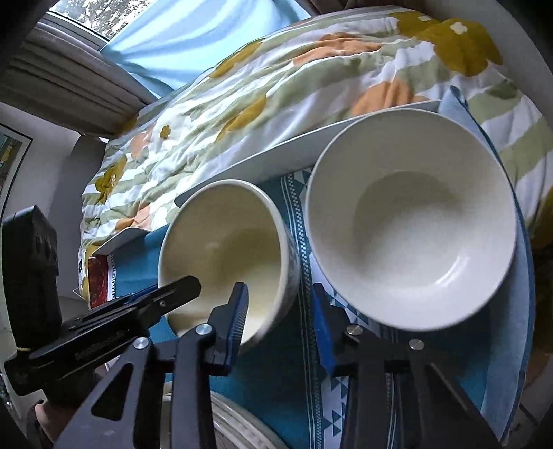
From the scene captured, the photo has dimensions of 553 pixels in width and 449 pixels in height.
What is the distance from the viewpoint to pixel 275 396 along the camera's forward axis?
0.458ft

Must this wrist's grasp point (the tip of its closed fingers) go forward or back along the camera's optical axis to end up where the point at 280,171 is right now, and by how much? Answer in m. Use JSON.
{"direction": "forward", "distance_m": 0.057}

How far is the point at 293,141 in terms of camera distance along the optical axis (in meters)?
0.162

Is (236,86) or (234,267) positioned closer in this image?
(234,267)

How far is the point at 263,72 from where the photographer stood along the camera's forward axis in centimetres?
54.9

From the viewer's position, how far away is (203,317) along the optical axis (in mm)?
147

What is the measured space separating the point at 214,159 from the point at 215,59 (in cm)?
94.4

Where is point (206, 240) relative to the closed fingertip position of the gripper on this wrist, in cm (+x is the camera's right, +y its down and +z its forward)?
(-6.0, -3.2, 3.8)

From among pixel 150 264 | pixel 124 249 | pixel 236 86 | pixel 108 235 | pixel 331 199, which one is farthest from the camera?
pixel 108 235

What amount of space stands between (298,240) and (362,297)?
0.281 feet

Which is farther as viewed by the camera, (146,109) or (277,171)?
(146,109)

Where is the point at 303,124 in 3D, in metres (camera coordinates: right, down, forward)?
(0.056, -0.239, 0.411)

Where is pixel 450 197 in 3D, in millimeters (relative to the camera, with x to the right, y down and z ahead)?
(104, -23, 95)

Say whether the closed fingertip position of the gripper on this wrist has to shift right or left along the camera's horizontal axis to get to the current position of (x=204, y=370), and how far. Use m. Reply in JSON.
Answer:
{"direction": "left", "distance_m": 0.026}

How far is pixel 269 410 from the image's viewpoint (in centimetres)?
13.7

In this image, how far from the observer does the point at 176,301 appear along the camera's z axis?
4.97 inches

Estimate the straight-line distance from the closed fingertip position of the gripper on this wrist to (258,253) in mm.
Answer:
42

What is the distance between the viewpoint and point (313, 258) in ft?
0.524

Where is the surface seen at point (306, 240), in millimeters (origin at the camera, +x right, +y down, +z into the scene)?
(22, 4, 166)

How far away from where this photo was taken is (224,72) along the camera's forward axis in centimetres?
64.5

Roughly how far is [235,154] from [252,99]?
223 millimetres

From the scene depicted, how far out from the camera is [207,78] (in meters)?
0.691

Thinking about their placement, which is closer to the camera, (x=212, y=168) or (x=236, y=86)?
(x=212, y=168)

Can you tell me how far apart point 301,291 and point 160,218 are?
24.62 inches

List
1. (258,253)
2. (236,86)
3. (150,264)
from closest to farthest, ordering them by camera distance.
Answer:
(258,253) < (150,264) < (236,86)

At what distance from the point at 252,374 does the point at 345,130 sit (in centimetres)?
19.8

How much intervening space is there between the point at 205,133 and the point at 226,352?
687 millimetres
